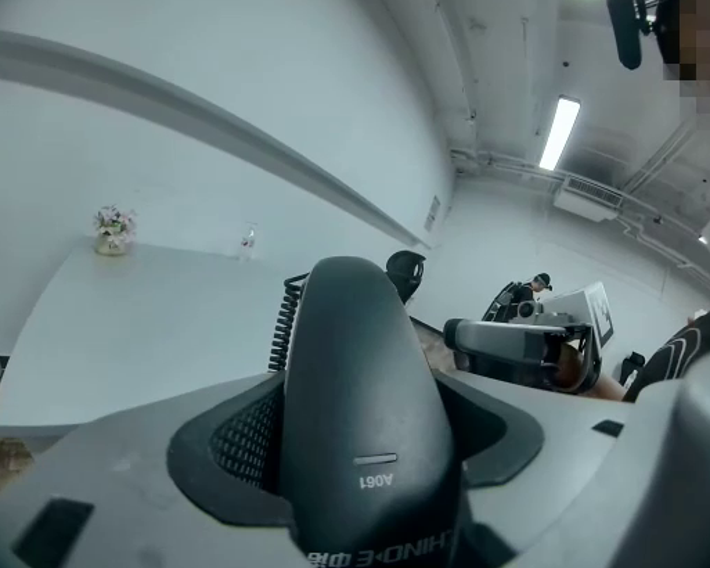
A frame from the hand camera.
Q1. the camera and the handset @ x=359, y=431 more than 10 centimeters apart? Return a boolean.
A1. false

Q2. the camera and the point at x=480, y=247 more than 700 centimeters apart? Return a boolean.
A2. false

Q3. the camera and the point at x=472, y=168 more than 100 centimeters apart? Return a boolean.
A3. true

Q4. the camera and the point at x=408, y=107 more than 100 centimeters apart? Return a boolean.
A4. true

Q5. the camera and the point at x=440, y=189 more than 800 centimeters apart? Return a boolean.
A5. false

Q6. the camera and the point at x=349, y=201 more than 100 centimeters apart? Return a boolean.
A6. true

